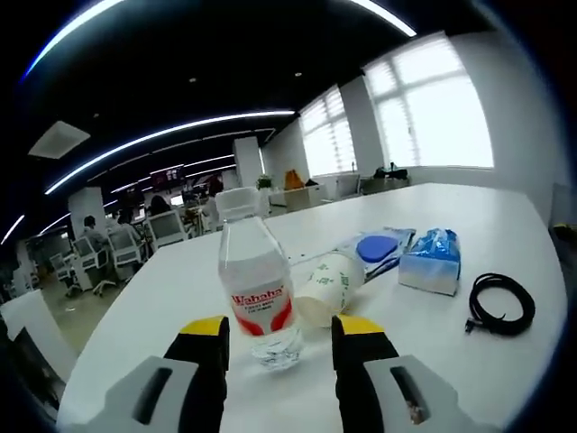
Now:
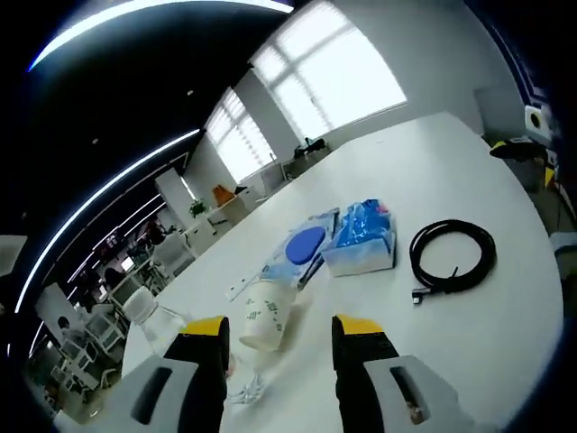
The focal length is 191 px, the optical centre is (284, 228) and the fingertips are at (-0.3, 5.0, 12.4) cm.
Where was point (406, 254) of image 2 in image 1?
[466, 289]
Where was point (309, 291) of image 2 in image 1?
[373, 287]
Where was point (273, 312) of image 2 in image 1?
[344, 286]
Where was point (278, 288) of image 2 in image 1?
[353, 267]
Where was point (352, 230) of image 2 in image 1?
[437, 244]
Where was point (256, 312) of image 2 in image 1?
[328, 279]
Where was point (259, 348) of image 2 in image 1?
[309, 320]
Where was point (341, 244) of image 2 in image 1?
[422, 253]
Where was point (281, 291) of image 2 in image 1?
[355, 272]
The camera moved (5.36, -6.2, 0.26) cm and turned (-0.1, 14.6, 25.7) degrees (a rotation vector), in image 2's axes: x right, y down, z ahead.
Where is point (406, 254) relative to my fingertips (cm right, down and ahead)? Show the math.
Match in image 1: (466, 289)
Lens distortion: too large to triangulate
Depth by eye ≈ 23.9 cm
Right of the camera ≈ 18.0 cm
Down from the camera ≈ 3.9 cm
Offset = (right, down, depth) - fingertips = (18.0, 3.9, 23.9) - (-0.3, 5.0, 12.4) = (18.3, -1.1, 11.5) cm
If I closed now, would that point be between the fingertips? no
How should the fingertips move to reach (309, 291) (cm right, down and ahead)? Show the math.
Match in image 1: (373, 287)
Lens distortion: large, but it has little effect on this depth
Corrected for the turn = (373, 287) rotated by (0.1, -14.6, -25.7) degrees = (335, 251)
Shift in y = 251 - 291 = -40 px
Pixels from centre = 251 - 228 = 23 px
Depth = (focal length * move down - pixels from centre * move ahead) / shift = (191 * (-6.2) - 23 * 0.26) / (-40) = (-1184.2 - 5.98) / (-40) = -1190.18 / (-40) = 29.8 cm
Right of the camera ≈ 4.0 cm
Down from the camera ≈ 10.3 cm
Offset = (right, down, depth) - fingertips = (4.0, 10.3, 29.8) - (-0.3, 5.0, 12.4) = (4.3, 5.3, 17.4) cm
If I closed now, would that point be between the fingertips? no
